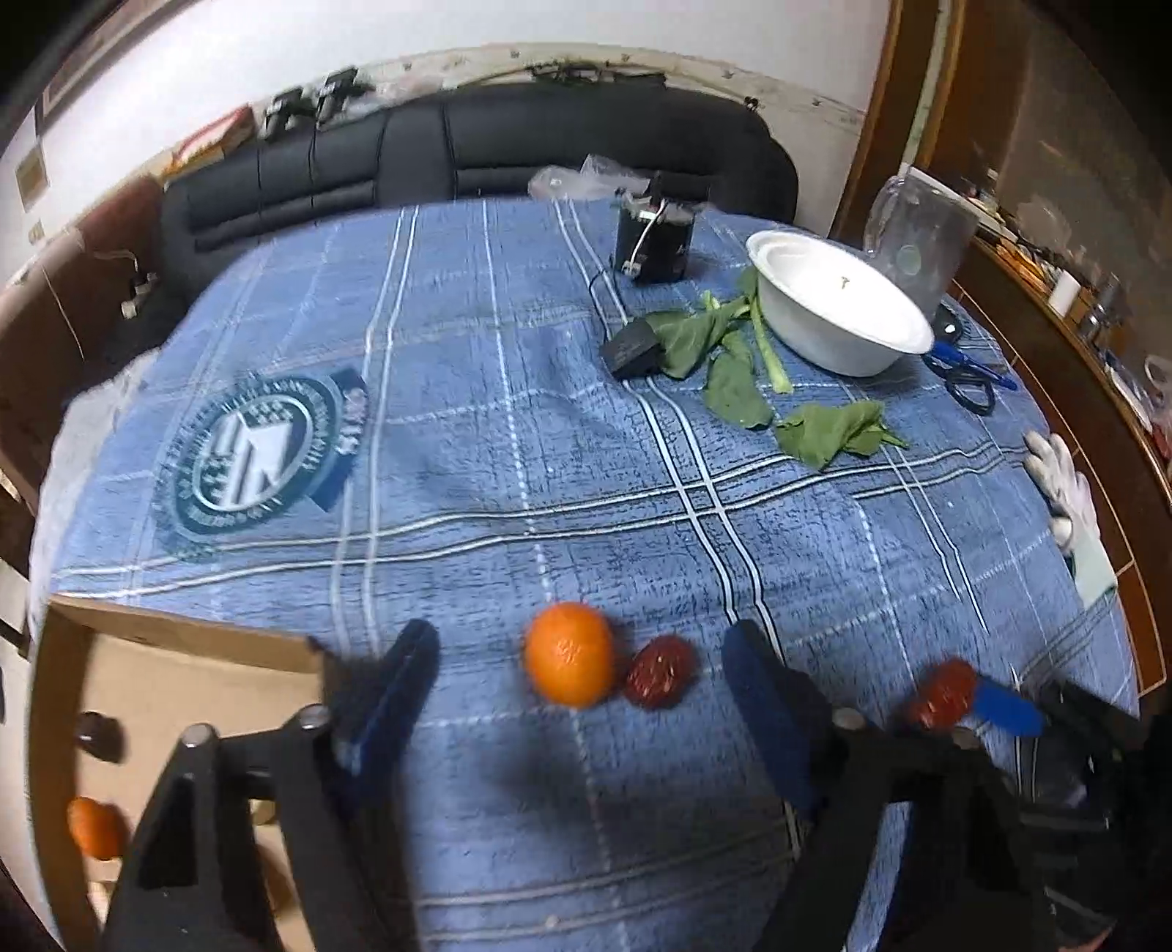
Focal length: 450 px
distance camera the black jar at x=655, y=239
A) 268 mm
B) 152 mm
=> A) 268 mm
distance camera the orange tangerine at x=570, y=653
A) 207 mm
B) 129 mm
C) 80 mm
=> B) 129 mm
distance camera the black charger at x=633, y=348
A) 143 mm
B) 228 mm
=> B) 228 mm
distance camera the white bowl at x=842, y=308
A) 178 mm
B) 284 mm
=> B) 284 mm
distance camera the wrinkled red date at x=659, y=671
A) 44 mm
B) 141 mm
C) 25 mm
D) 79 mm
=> B) 141 mm
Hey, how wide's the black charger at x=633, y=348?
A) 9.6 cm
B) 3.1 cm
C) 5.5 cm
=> B) 3.1 cm
